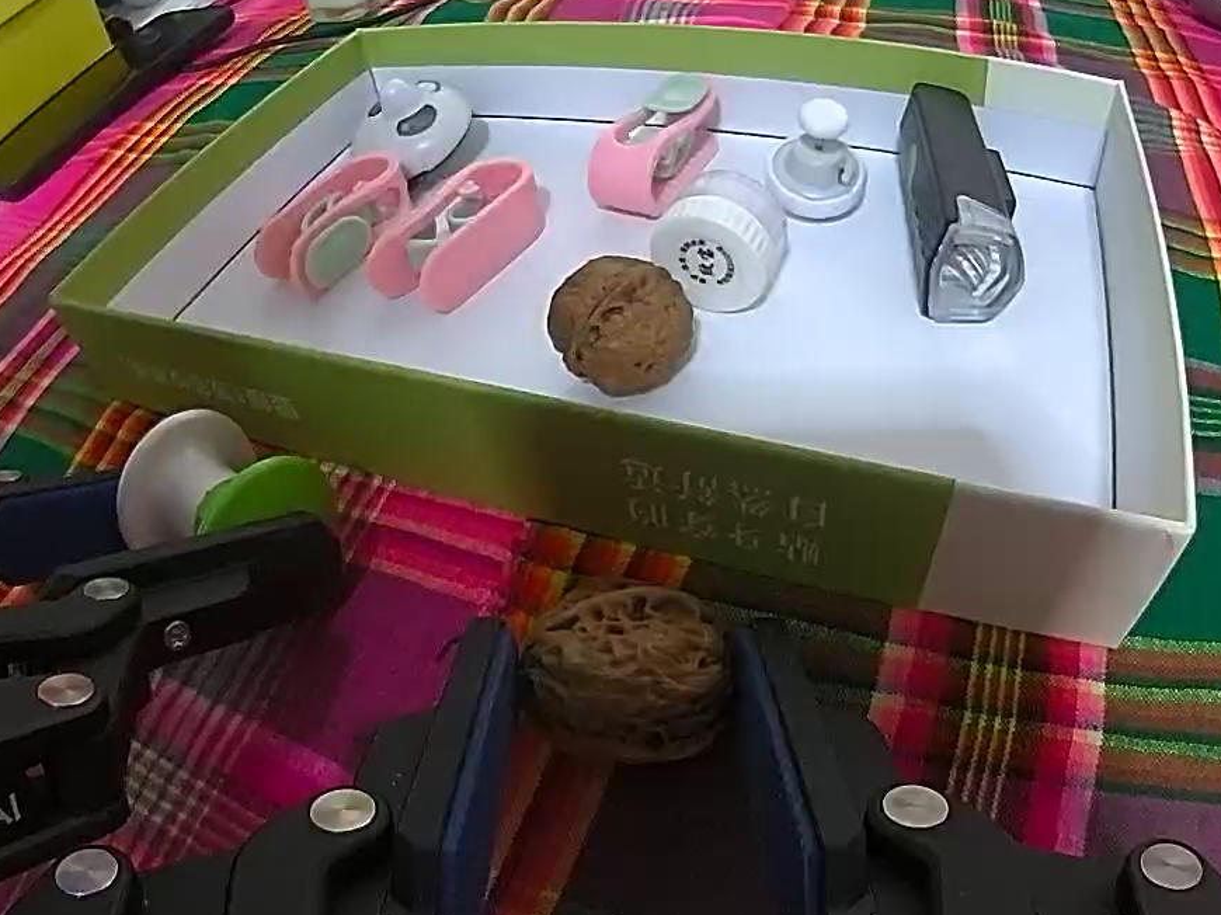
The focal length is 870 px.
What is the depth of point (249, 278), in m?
0.227
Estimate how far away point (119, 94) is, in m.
0.343
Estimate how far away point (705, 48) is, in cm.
22.6
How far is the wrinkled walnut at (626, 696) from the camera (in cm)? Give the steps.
Actual size ≈ 2.5 cm
Edge pixels: (626, 584), (626, 764)
Size in pixels = 764 - 584 = 180 px
Distance = focal length · actual size / size in pixels = 870 · 2.5 / 180 = 12.1 cm
